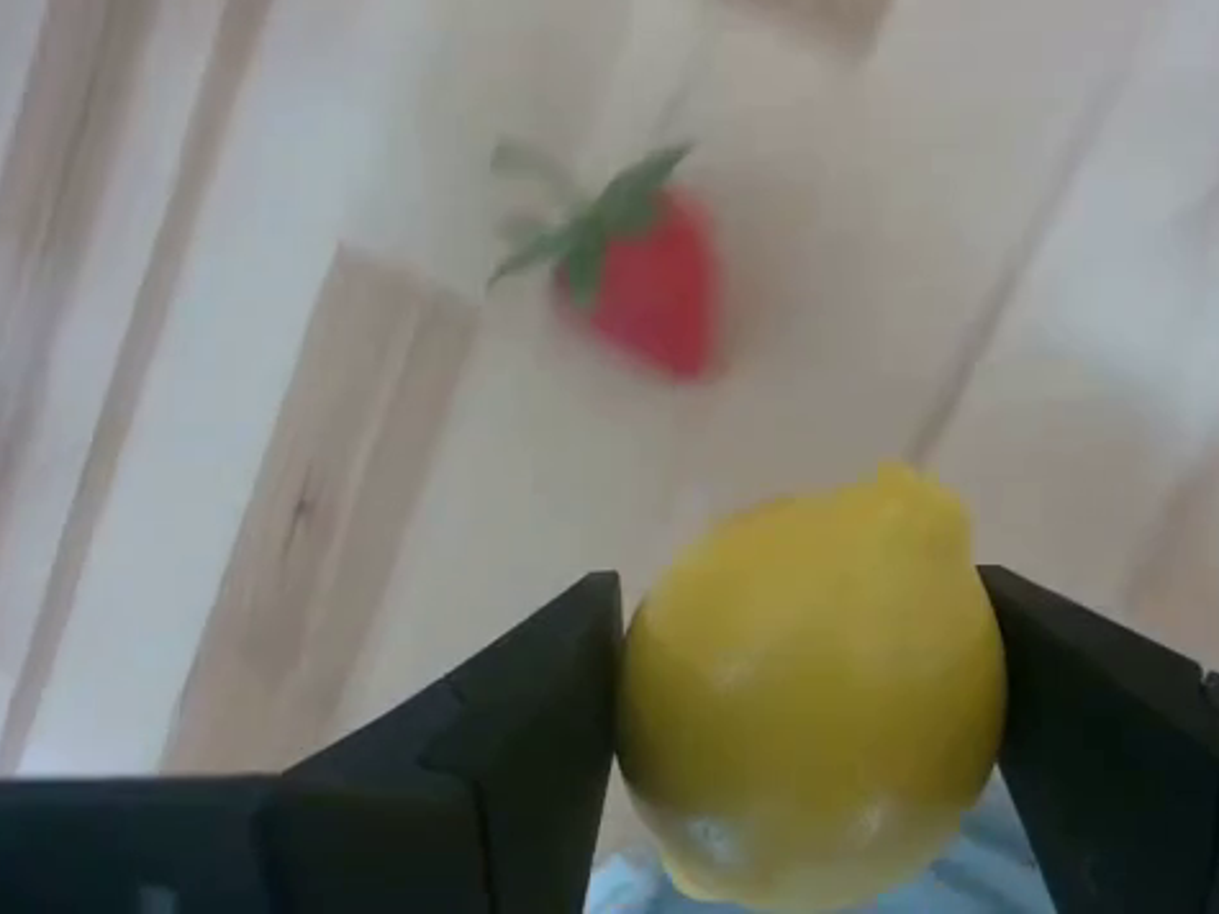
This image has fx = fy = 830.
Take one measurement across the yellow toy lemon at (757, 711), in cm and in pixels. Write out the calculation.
Real size ≈ 4.3 cm
Endpoints: (618, 748), (1001, 649)
Size in the image = √((1001 − 618)² + (748 − 649)²) = 396 px
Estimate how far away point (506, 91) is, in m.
0.171
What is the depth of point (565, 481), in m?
0.177
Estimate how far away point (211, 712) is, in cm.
19.9
